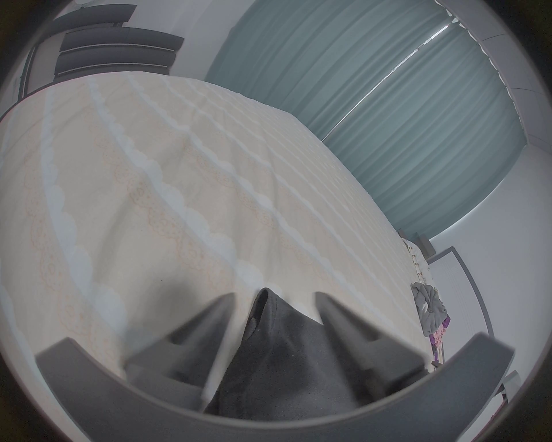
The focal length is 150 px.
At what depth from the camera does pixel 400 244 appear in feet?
2.800

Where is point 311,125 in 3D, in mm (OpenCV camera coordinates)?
(343, -913, 1244)

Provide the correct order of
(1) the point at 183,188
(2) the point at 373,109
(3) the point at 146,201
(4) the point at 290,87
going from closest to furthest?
(3) the point at 146,201 < (1) the point at 183,188 < (2) the point at 373,109 < (4) the point at 290,87

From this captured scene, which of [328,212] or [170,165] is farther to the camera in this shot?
[328,212]

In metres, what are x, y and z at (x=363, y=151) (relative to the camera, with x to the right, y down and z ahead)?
(0.830, -0.657, 1.194)

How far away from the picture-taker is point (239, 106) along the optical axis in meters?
0.351

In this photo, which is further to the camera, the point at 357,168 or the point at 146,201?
the point at 357,168

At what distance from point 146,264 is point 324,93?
1.618 m

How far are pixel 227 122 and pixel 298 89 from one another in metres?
1.398

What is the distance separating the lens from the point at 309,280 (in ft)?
0.474

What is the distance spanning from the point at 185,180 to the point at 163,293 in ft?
0.302

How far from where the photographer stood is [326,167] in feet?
1.711

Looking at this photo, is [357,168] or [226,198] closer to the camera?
[226,198]

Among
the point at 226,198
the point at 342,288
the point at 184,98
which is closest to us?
the point at 226,198

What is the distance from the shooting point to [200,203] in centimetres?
11.5

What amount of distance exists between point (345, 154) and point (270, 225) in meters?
1.456

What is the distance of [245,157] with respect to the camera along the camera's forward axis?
0.200m

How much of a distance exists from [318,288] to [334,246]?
88mm

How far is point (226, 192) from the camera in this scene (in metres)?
0.140

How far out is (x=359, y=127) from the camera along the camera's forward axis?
1098 millimetres

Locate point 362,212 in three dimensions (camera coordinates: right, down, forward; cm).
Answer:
(31.5, -3.3, 48.9)

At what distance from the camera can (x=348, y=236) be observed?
0.273m
